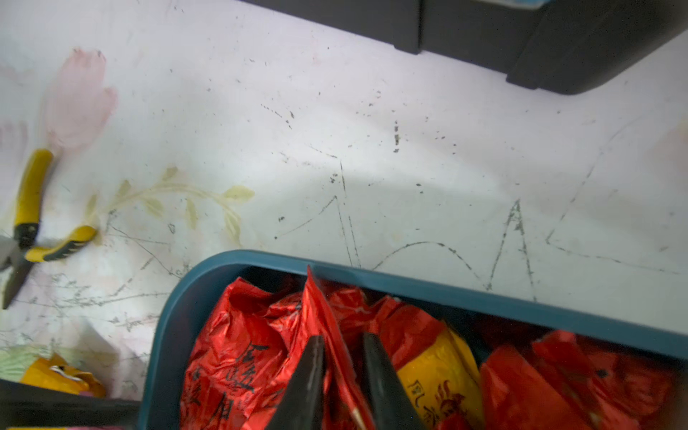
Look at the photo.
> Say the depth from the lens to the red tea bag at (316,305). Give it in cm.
9.3 cm
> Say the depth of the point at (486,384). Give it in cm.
9.0 cm
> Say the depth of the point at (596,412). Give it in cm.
8.0 cm
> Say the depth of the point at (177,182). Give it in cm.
20.8 cm
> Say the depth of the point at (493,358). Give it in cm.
9.2 cm
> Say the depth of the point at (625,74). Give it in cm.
12.8 cm
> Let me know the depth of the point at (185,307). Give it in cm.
11.9 cm
